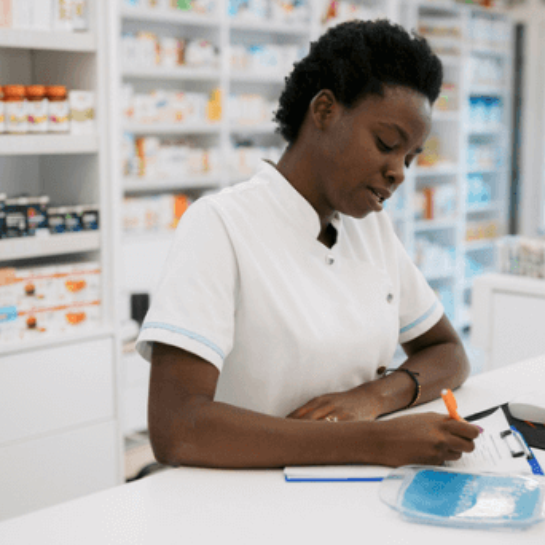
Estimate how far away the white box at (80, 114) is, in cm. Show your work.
Opposite edges: (82, 90), (82, 133)
Physical size ≈ 15.2 cm
Size in the image = 133 − 90 = 43 px
Focal length ≈ 950 px
Depth = focal length × physical size / size in the image = 950 × 15.2 / 43 = 335.8 cm
